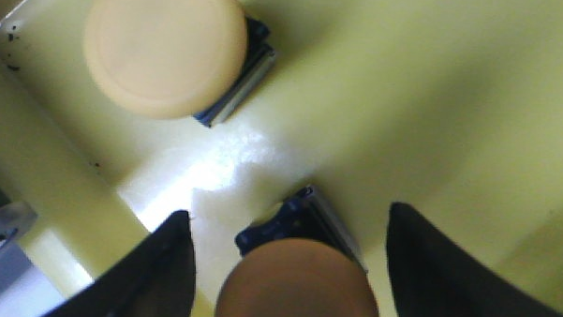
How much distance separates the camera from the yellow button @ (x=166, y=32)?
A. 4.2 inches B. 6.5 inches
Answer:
A
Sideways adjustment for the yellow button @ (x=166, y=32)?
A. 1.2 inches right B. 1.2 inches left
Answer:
B
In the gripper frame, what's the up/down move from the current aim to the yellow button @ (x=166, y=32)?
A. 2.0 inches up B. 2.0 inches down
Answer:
A
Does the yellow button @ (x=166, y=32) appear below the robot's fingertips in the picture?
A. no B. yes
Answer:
A
